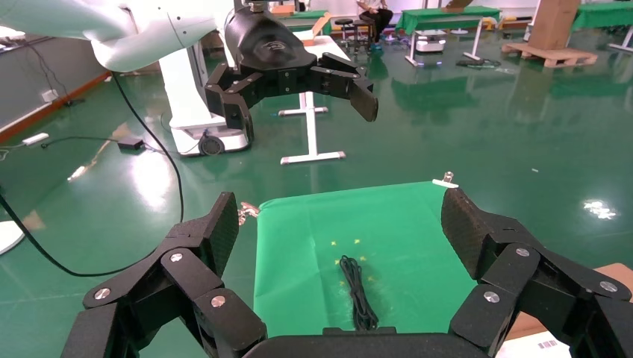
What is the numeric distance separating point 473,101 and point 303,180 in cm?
111.4

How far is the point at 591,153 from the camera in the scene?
118.9 centimetres

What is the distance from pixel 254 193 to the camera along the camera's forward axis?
1079 millimetres

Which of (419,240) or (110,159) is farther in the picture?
(110,159)

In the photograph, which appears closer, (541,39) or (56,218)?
(56,218)

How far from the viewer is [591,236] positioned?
82.0 cm

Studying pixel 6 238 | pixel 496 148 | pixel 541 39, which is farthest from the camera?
pixel 541 39

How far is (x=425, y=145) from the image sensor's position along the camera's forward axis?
130.2 centimetres

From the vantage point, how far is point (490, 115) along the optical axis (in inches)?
60.22

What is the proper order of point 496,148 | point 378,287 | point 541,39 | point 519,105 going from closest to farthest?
point 378,287 < point 496,148 < point 519,105 < point 541,39

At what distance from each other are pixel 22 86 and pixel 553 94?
3188mm

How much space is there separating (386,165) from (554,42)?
7.774ft

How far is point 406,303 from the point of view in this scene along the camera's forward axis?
0.660m

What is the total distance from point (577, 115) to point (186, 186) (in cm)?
172.8

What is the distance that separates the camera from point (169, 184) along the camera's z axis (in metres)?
1.163

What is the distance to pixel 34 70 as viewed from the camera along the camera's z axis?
85.48 inches

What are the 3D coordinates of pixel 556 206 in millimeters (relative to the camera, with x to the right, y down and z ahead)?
(682, 70, 926)

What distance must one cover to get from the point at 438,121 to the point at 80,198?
4.803 ft

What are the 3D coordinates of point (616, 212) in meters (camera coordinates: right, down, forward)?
(0.831, 0.084, 0.898)

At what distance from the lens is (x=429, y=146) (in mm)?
1292

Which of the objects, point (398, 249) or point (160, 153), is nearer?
point (398, 249)

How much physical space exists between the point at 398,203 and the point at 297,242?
0.324 metres

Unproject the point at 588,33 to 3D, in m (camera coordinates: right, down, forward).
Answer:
(2.640, -1.464, 3.155)
